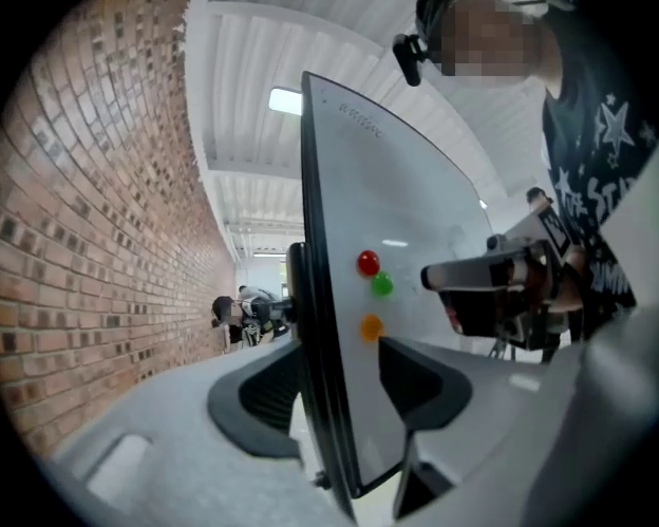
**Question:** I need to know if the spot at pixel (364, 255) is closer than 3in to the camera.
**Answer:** no

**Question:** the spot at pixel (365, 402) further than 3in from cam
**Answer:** yes

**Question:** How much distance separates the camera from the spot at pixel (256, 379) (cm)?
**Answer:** 6.1

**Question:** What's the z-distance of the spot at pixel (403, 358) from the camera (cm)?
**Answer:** 7.8

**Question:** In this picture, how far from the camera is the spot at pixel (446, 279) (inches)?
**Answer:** 4.7

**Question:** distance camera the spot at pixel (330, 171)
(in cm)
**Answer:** 18.6

